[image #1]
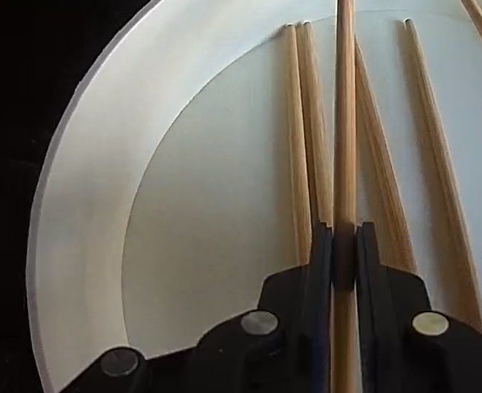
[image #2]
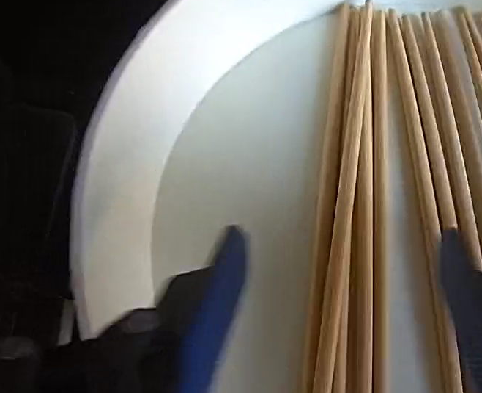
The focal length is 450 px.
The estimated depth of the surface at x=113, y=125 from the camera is 157 millimetres.
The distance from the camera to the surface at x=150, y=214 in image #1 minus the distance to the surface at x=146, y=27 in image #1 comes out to 33 millimetres.
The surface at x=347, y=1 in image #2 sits 218 millimetres from the camera.
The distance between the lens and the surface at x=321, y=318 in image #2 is 176 millimetres.
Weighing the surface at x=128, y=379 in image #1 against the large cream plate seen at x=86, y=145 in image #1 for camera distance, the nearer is the surface at x=128, y=379 in image #1.
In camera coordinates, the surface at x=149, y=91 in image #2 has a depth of 174 millimetres.
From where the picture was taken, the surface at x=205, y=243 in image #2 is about 193 millimetres away.
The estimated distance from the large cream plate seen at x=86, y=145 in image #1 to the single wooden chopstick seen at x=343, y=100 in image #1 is 92 millimetres.
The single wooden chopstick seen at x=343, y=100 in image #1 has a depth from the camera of 139 millimetres.
